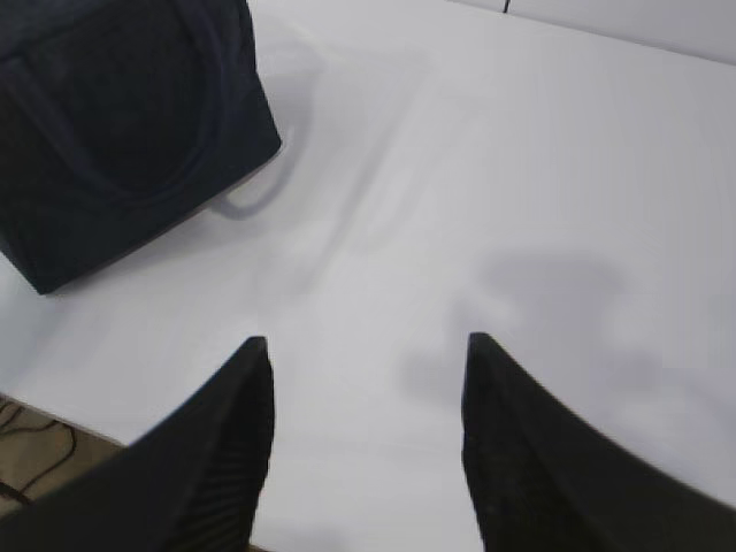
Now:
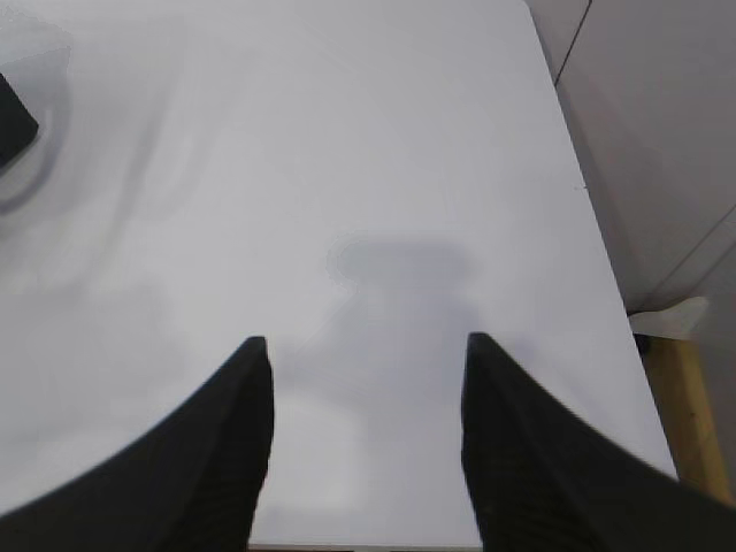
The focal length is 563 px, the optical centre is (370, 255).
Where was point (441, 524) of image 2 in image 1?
out of view
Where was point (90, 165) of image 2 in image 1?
[317, 186]
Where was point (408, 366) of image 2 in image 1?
hidden
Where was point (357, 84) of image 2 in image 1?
[581, 147]
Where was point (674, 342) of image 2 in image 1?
out of view
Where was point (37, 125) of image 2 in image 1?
[280, 142]
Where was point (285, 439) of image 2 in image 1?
[437, 504]
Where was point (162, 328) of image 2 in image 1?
[348, 357]
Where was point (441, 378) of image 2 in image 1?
hidden
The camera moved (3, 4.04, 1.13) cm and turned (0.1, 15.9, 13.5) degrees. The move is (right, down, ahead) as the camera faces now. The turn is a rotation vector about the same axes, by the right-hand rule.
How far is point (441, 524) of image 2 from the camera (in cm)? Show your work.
Same point in image 1: out of view, so can't triangulate
Depth ~ 32.0 cm
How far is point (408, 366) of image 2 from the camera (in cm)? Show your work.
Same point in image 1: hidden, so can't triangulate
Depth ~ 37.6 cm
